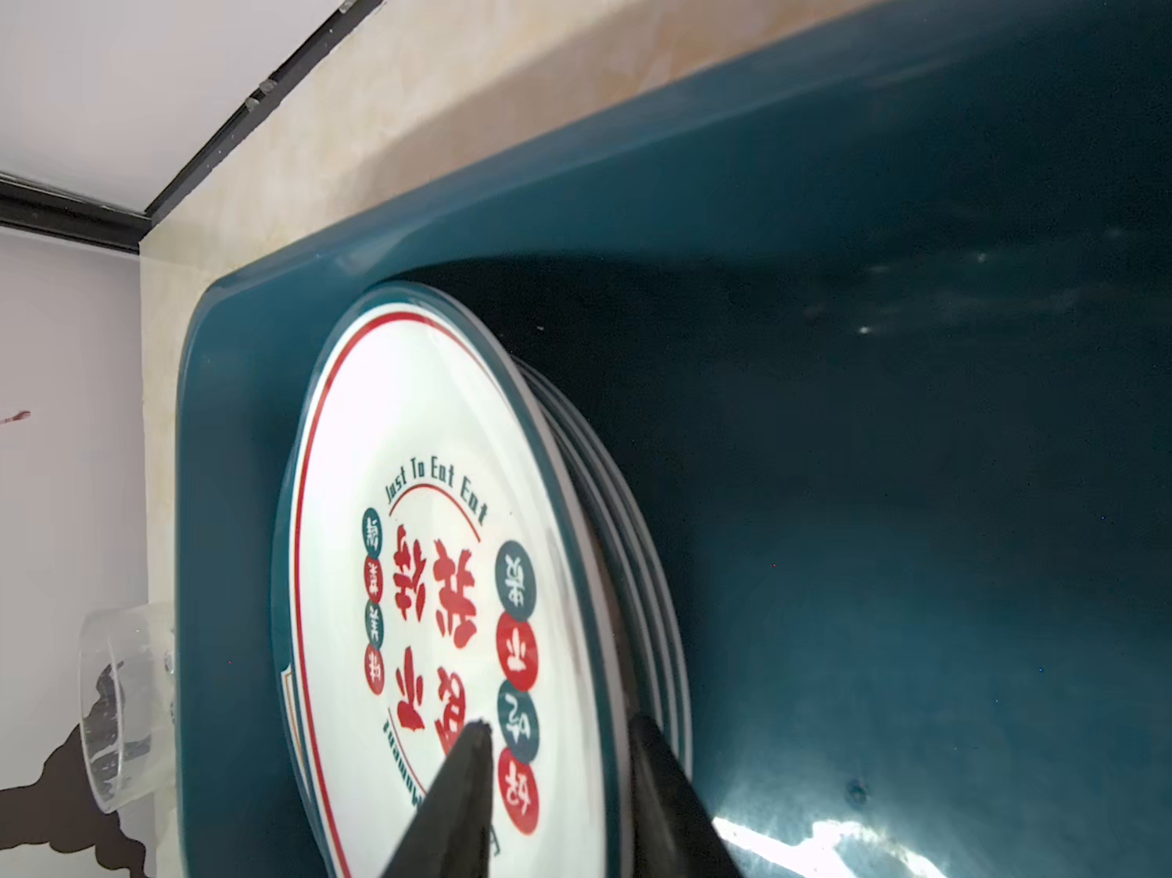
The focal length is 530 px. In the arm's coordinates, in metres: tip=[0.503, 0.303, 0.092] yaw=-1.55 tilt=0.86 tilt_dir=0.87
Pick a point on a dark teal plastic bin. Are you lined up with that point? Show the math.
Dark teal plastic bin: at (959, 278)
Where the gripper would land, going straight down: (709, 651)
Gap right in the picture ≈ 0.059 m
Gap up in the picture ≈ 0.082 m
Picture right, in the arm's axes = (cos(yaw), sin(yaw)) = (cos(-1.55), sin(-1.55)) = (0.021, -1.000)
Picture up, in the arm's axes = (-sin(yaw), cos(yaw)) = (1.000, 0.021)
Move = gap right · picture right + gap up · picture up = 0.059 · (0.021, -1.000) + 0.082 · (1.000, 0.021) = (0.083, -0.057) m
New position = tip + move = (0.503, 0.303) + (0.083, -0.057) = (0.586, 0.246) m
Distance to move = √(0.083² + (-0.057)²) = 0.101 m
Lined up (within 0.02 m)? 0.101 ≥ 0.02, so no
